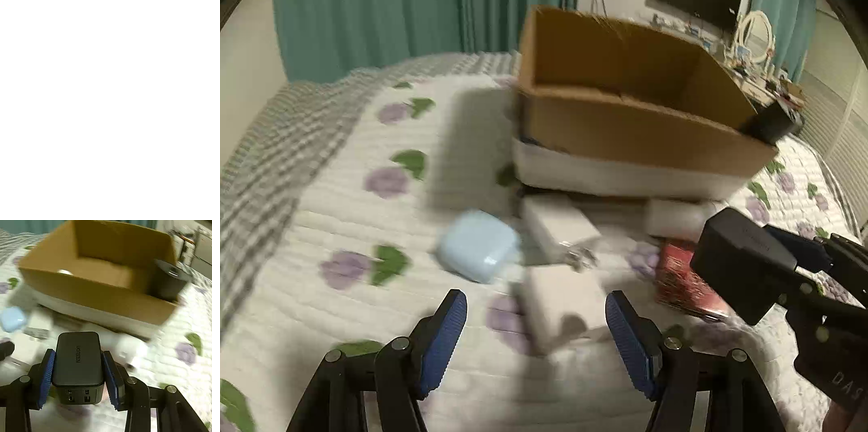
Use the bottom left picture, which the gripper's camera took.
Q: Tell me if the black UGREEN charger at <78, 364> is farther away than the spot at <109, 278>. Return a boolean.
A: False
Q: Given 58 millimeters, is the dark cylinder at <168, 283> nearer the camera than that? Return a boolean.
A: False
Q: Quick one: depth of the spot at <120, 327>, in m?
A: About 0.192 meters from the camera.
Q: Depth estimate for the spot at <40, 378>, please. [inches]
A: The spot at <40, 378> sits about 3.0 inches away.
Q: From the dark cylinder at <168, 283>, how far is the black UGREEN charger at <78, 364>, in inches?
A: I get 4.1 inches.
